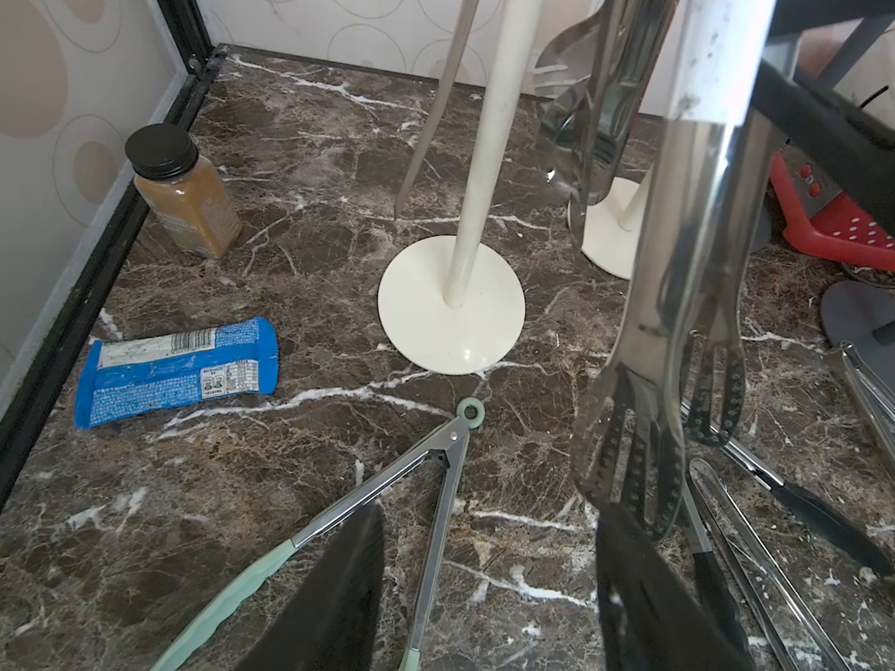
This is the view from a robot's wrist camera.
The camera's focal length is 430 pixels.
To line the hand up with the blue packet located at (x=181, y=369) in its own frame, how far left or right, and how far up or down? left: 0.232 m / down: 0.115 m
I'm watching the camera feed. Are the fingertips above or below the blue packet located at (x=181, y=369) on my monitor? below
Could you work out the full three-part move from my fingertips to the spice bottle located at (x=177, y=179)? left: 0.229 m / up: 0.009 m / forward: 0.255 m
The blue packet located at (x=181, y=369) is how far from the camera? approximately 0.328 m
